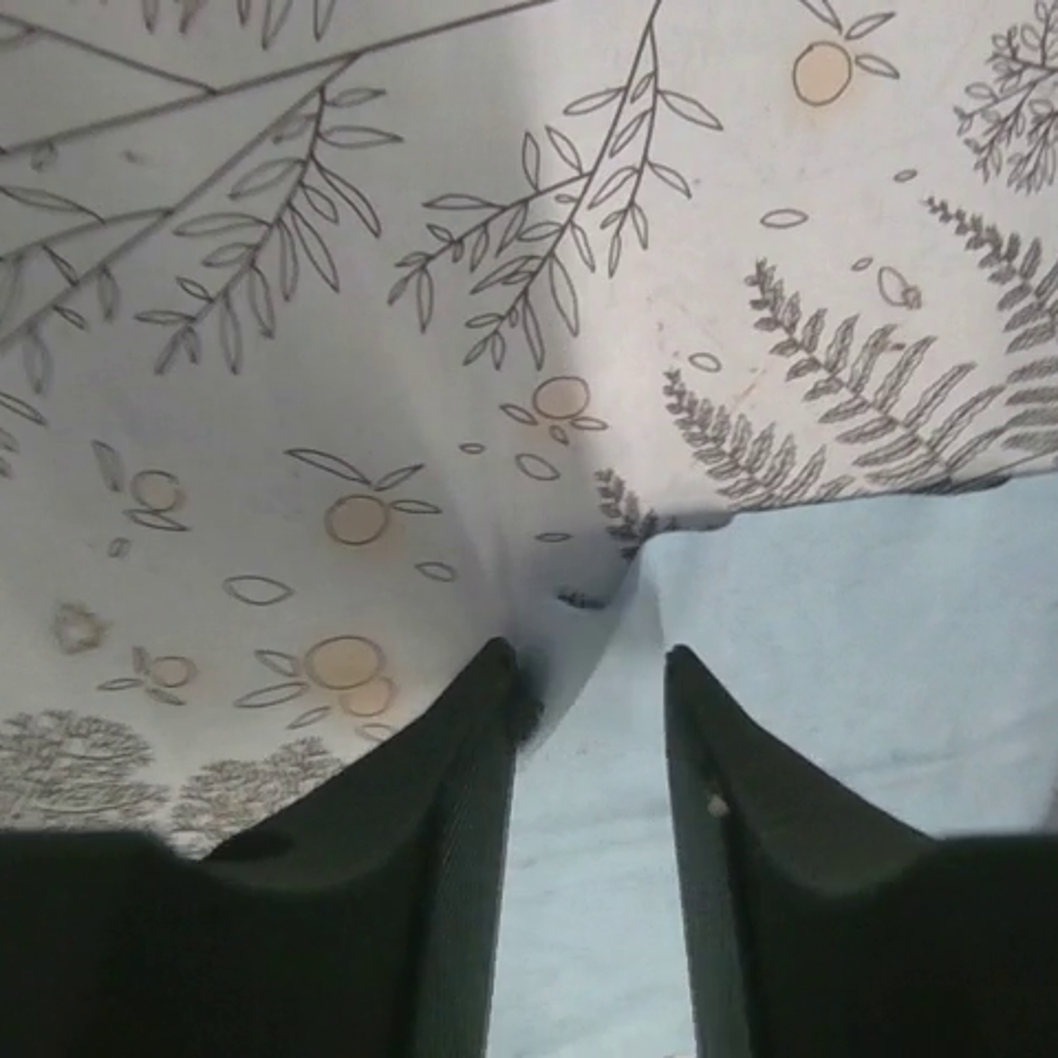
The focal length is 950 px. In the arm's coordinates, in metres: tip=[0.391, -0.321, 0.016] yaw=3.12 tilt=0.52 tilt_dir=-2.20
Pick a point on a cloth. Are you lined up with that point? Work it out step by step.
Cloth: at (241, 320)
Going straight down, the gripper lands at: (580, 635)
Offset right in the picture ≈ -0.044 m
Offset up in the picture ≈ 0.055 m
Picture right, in the arm's axes = (cos(yaw), sin(yaw)) = (cos(3.12), sin(3.12)) = (-1.000, 0.022)
Picture up, in the arm's axes = (-sin(yaw), cos(yaw)) = (-0.022, -1.000)
Move = offset right × picture right + offset up × picture up = -0.044 × (-1.000, 0.022) + 0.055 × (-0.022, -1.000) = (0.043, -0.056) m
New position = tip + move = (0.391, -0.321) + (0.043, -0.056) = (0.434, -0.377) m
Length of the move = √(0.043² + (-0.056)²) = 0.071 m
Lined up (within 0.02 m)? 0.071 ≥ 0.02, so no
